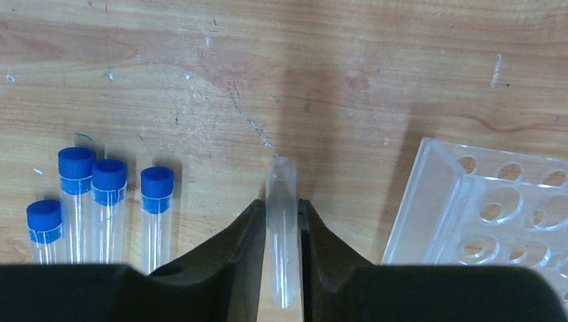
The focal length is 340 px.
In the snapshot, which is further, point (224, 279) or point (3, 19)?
point (3, 19)

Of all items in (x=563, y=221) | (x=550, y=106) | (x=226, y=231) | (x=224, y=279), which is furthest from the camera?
(x=563, y=221)

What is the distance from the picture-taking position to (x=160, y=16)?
120 millimetres

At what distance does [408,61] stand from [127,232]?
0.14 m

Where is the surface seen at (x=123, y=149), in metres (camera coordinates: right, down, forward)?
(-0.067, -0.005, 0.144)

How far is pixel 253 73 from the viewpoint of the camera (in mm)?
127

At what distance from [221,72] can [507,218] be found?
0.451 feet

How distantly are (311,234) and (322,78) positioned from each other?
2.32 inches

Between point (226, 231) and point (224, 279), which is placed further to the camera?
point (226, 231)

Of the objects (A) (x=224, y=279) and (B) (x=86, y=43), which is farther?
(B) (x=86, y=43)

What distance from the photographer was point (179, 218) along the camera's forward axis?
157mm

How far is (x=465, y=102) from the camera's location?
0.13 m

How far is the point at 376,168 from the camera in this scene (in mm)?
141

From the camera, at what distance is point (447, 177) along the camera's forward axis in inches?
5.46

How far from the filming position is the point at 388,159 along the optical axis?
139 millimetres

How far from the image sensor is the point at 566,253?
0.15 m

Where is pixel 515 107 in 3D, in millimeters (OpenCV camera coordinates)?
(89, -20, 127)

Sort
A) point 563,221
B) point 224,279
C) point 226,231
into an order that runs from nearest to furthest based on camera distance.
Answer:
point 224,279
point 226,231
point 563,221

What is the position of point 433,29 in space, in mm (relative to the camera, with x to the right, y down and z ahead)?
(52, -46, 117)

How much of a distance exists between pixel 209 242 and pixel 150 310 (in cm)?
5.6

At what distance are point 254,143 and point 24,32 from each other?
0.09 metres

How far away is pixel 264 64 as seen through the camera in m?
0.12

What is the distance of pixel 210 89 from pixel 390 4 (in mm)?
71
